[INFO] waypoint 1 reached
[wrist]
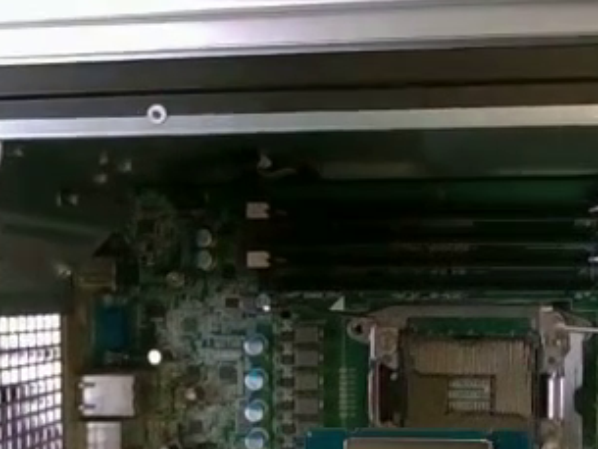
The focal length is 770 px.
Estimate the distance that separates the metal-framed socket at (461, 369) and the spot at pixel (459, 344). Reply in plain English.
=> A string stretched from the metal-framed socket at (461, 369) to the spot at pixel (459, 344) would measure 0.011 metres.
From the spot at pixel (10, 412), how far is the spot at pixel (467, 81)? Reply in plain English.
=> The Euclidean distance from the spot at pixel (10, 412) to the spot at pixel (467, 81) measures 0.194 metres.
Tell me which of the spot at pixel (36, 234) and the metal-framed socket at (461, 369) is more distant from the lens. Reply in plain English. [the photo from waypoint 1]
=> Of the spot at pixel (36, 234) and the metal-framed socket at (461, 369), the more distant from the viewpoint is the metal-framed socket at (461, 369).
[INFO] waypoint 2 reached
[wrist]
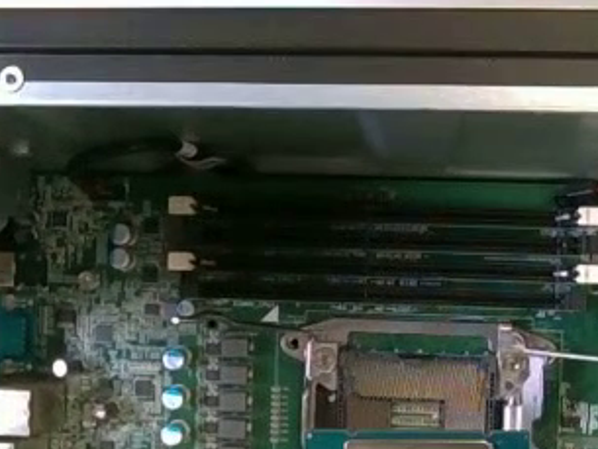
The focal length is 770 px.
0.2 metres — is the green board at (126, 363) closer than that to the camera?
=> No.
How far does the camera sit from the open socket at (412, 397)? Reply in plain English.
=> Relative to the camera, the open socket at (412, 397) sits at a depth of 0.279 metres.
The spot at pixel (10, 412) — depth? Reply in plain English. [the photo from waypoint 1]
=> The spot at pixel (10, 412) is at a depth of 0.272 metres.
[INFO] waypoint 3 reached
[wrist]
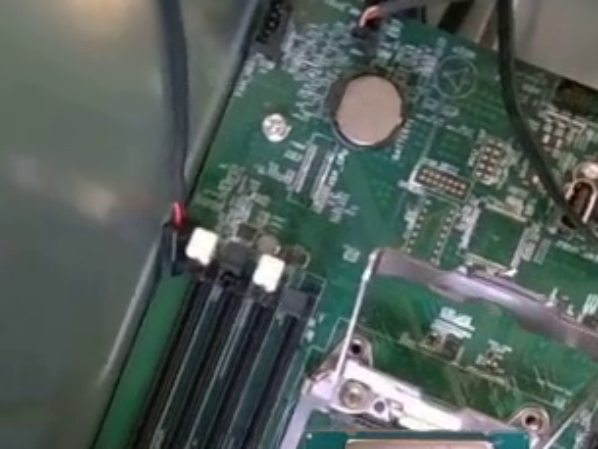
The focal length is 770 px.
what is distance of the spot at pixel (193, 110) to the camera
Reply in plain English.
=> Measured from the camera, the spot at pixel (193, 110) is 0.222 metres away.
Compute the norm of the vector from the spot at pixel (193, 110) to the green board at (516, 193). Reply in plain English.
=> As the crow flies, the spot at pixel (193, 110) to the green board at (516, 193) is 0.095 metres.
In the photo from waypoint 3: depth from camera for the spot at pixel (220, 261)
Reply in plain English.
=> The camera depth at the spot at pixel (220, 261) is 0.217 metres.
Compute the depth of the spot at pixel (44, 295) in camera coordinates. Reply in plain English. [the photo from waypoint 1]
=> As far as I can tell, the spot at pixel (44, 295) is 0.297 metres from the camera.
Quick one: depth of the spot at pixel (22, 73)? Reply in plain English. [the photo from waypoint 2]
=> Looking through the camera, the spot at pixel (22, 73) is about 0.156 metres away.
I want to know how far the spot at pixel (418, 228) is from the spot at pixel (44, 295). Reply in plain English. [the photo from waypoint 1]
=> distance from the spot at pixel (418, 228) to the spot at pixel (44, 295) is roughly 0.152 metres
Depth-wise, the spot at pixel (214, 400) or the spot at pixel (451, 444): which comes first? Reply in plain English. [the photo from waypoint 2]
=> Weighing the spot at pixel (214, 400) against the spot at pixel (451, 444) for camera distance, the nearer is the spot at pixel (451, 444).
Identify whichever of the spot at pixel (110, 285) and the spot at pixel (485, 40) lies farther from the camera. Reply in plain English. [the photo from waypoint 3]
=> Of the spot at pixel (110, 285) and the spot at pixel (485, 40), the more remote from the camera is the spot at pixel (485, 40).
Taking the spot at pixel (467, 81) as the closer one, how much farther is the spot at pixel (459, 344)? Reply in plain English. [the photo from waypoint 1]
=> The range offset of the spot at pixel (459, 344) beyond the spot at pixel (467, 81) is 0.137 metres.
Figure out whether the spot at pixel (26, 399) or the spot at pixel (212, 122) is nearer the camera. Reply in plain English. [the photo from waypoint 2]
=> Of the spot at pixel (212, 122) and the spot at pixel (26, 399), the lower depth value goes to the spot at pixel (212, 122).
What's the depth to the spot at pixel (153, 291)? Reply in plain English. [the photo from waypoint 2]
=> The spot at pixel (153, 291) sits 0.304 metres from the camera.
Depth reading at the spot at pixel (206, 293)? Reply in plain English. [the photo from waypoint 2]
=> Looking through the camera, the spot at pixel (206, 293) is about 0.297 metres away.
